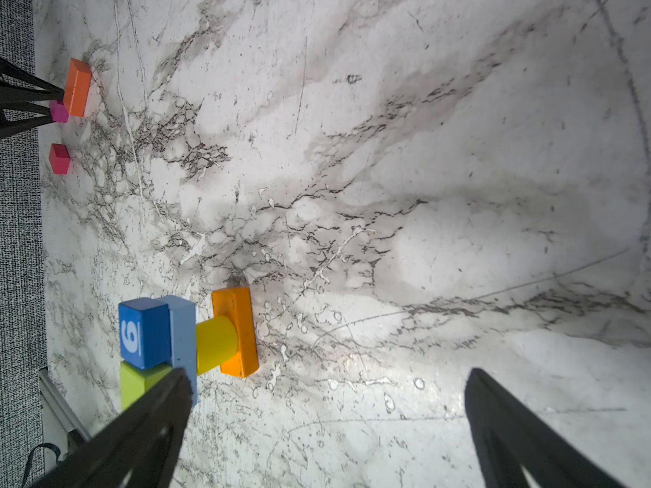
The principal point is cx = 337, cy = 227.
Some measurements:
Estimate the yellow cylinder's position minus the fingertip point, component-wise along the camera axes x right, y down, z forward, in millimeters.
(-73, 22, 94)
